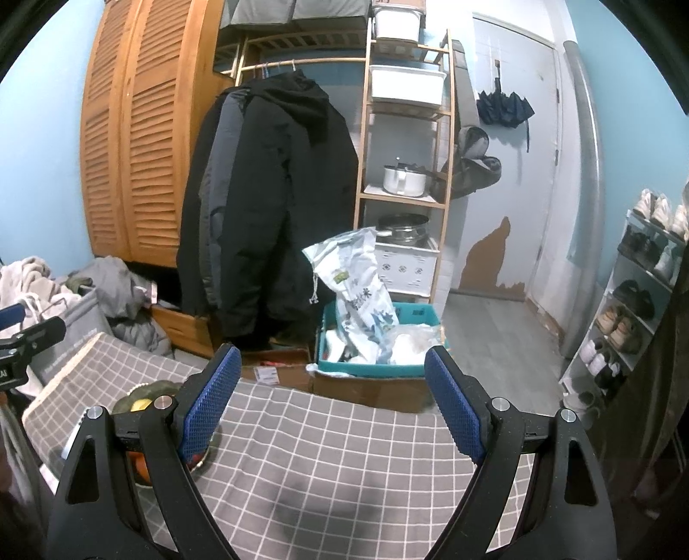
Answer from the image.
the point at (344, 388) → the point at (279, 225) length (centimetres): 45.8
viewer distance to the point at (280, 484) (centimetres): 31.7
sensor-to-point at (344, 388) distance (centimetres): 65.5
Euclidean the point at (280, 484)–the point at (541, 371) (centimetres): 134.3
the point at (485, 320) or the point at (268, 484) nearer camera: point at (268, 484)
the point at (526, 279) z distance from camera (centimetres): 157.3
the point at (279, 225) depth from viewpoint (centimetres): 67.0
